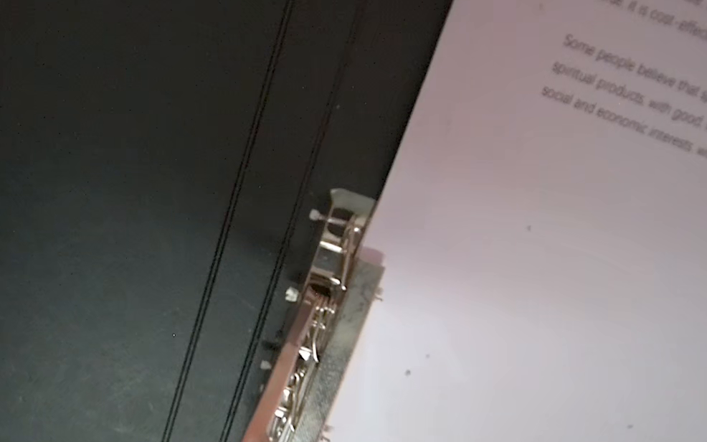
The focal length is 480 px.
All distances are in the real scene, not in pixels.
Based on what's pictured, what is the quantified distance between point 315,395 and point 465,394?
0.052 m

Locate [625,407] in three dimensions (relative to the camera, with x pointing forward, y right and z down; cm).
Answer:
(19.1, 8.9, 6.2)

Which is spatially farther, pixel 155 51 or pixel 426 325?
pixel 426 325

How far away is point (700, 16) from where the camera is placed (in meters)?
0.177

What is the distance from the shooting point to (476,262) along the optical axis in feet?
0.563

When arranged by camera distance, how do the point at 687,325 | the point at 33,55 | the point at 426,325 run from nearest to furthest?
the point at 33,55 → the point at 426,325 → the point at 687,325

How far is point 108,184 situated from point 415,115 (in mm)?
96

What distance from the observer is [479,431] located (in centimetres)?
18.0

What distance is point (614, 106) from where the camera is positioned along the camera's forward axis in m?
0.175

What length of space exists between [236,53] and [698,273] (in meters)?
0.160

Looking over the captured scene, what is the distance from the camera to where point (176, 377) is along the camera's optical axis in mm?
152

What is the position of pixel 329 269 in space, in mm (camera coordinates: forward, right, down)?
(160, -9, 15)

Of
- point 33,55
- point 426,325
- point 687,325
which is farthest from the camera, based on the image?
point 687,325

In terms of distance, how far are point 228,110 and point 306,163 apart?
0.028 m

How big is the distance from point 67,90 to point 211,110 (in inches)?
1.73

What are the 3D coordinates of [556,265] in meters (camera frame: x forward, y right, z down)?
(0.178, 0.061, 0.015)

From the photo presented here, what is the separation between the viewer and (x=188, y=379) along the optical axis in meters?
0.153

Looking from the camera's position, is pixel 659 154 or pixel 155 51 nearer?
pixel 155 51

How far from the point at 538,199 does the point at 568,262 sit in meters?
0.023

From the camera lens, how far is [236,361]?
15.6cm

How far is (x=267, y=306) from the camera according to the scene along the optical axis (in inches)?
6.16

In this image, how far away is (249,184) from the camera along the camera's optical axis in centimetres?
15.0

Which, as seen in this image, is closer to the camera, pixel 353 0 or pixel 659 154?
pixel 353 0
